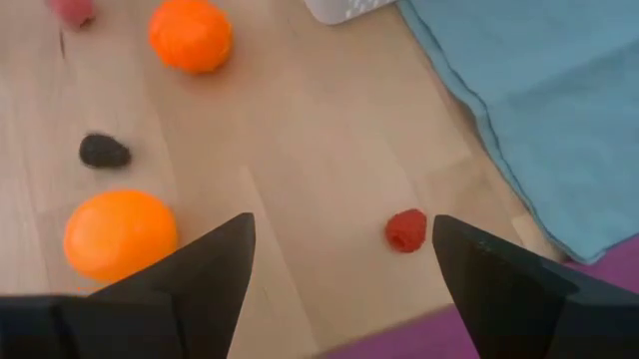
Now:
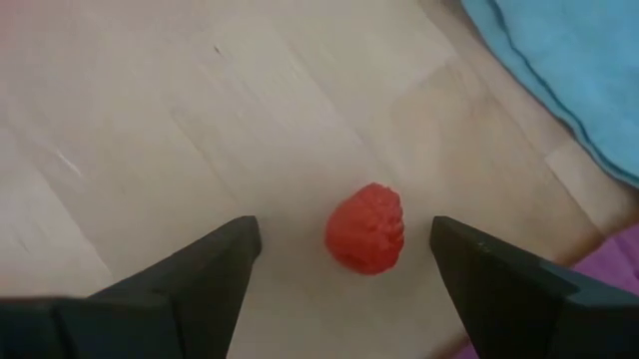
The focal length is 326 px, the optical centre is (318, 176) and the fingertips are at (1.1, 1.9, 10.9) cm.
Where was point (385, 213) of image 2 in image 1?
[418, 222]
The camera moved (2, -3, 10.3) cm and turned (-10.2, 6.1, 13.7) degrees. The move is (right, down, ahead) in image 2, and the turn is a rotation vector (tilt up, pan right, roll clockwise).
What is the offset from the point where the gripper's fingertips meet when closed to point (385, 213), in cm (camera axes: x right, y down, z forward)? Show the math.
In image 1: (418, 222)
Lens distortion: small
Corrected for the turn = (418, 222) rotated by (10.2, -6.1, -13.7) degrees = (382, 144)
Shift in y = 144 - 213 = -69 px
Pixels from centre = 144 - 176 = -32 px
Depth = (focal length * move down - pixels from centre * move ahead) / shift = (326 * (-3) - (-32) * 10.3) / (-69) = (-978 - (-329.6)) / (-69) = -648.4 / (-69) = 9.4 cm
Right of the camera = (x - centre x) * depth / focal length = (385 - 318) * 9.4 / 326 = 1.9 cm
Down from the camera = (y - centre y) * depth / focal length = (213 - 176) * 9.4 / 326 = 1.1 cm
From the fingertips = (right, down, depth) - fingertips = (1.9, 1.1, 9.4) - (1.1, 1.9, 10.9) = (0.8, -0.8, -1.5) cm
If I closed now, would that point be between the fingertips? maybe
